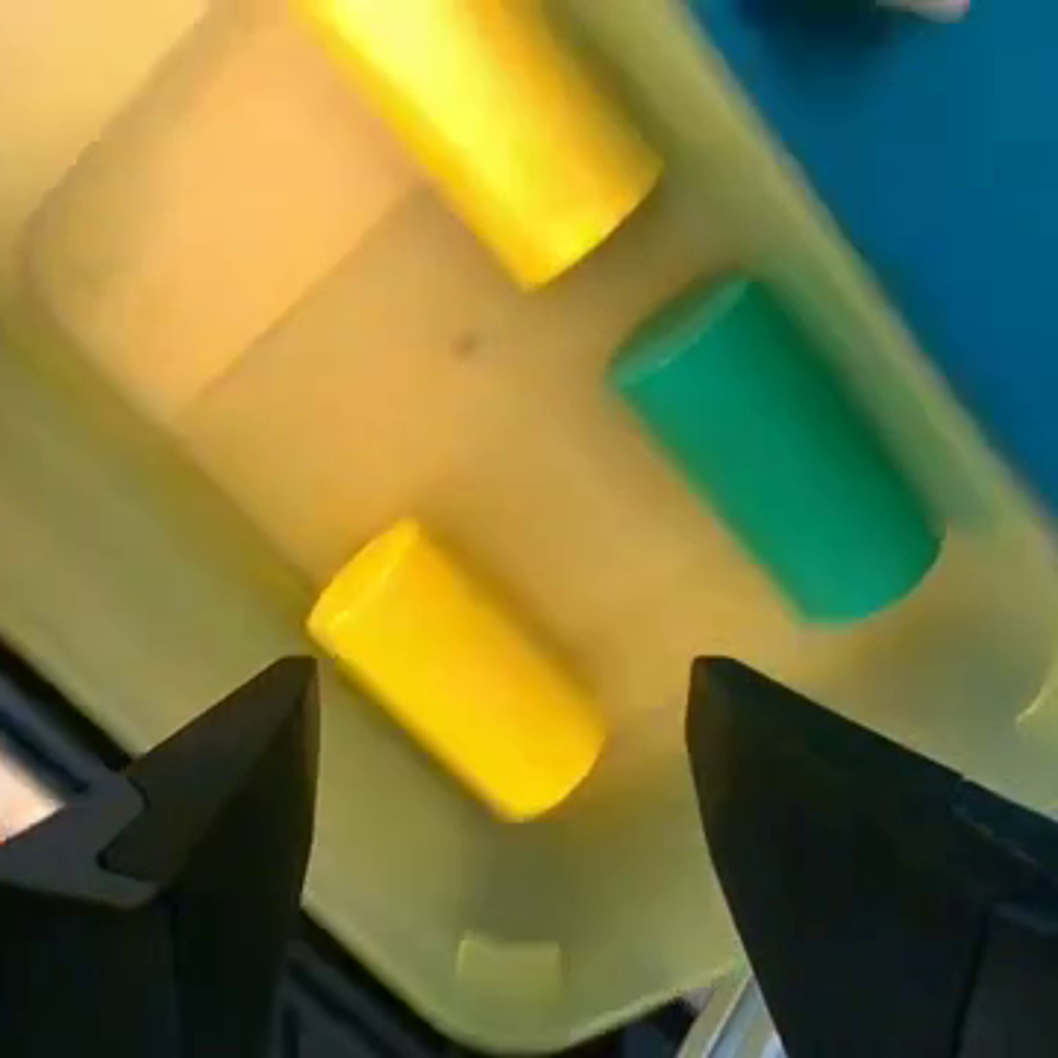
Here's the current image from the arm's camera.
Which lies at a shorter distance from the camera: the yellow tray or the green cylinder? The green cylinder is nearer the lens.
Actual length of the green cylinder, please. Maybe 2.6 inches.
How much is the width of the green cylinder? I'd say 1.1 inches.
how far is the yellow tray @ (136,339) from the green cylinder @ (724,380) in real life Approximately 4.5 inches.
